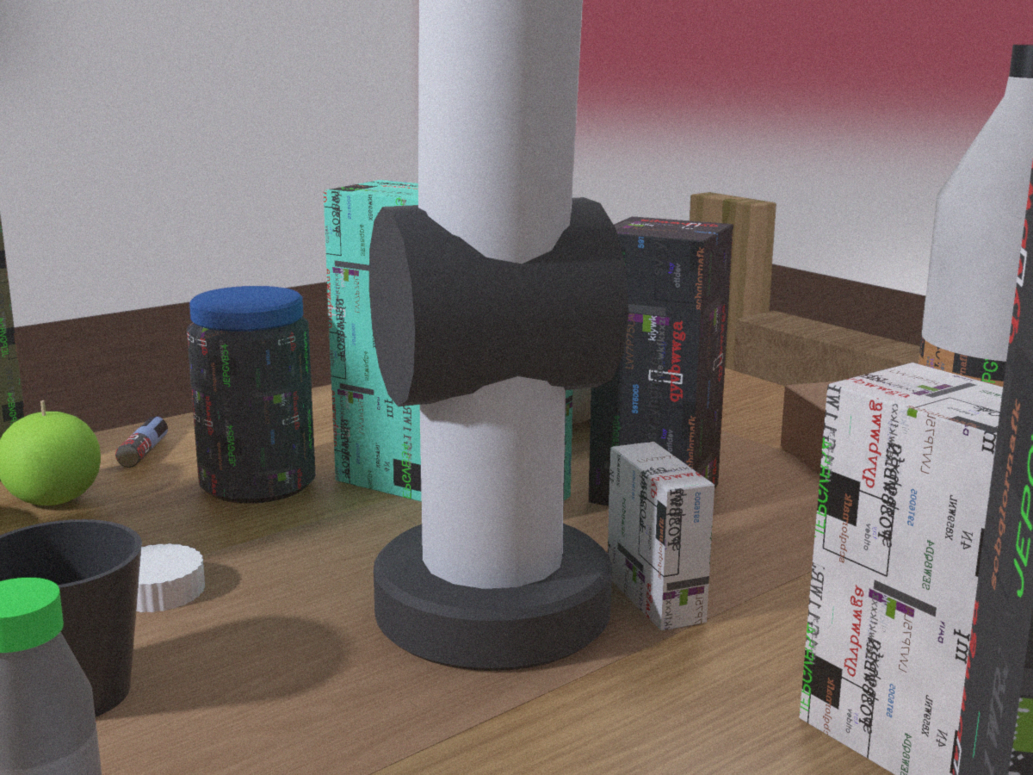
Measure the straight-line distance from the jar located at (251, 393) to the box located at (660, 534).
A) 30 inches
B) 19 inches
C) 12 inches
C) 12 inches
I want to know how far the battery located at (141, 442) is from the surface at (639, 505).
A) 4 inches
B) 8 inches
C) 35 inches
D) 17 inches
D) 17 inches
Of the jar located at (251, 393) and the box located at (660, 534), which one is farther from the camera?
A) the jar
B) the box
A) the jar
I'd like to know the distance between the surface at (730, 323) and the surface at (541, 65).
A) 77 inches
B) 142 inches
B) 142 inches
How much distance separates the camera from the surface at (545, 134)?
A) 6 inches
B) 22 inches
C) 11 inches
B) 22 inches
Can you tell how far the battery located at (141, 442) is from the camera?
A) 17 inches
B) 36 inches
B) 36 inches
